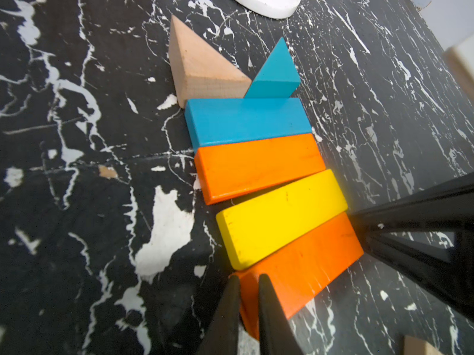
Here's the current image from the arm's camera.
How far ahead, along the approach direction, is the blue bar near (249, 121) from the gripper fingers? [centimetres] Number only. 6.6
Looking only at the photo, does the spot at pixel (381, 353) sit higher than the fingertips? no
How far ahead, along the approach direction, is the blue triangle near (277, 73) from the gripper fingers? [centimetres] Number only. 8.3
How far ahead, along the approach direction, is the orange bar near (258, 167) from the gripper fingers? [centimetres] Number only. 4.7
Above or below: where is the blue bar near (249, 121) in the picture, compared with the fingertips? above
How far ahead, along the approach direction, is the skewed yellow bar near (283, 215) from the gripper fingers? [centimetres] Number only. 2.8
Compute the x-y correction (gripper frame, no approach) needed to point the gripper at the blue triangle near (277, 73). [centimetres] right: 1.8; up: 8.3
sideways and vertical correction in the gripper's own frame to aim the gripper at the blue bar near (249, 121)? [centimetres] left: 0.1; up: 5.7
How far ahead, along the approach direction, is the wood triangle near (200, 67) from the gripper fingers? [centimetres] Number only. 6.0
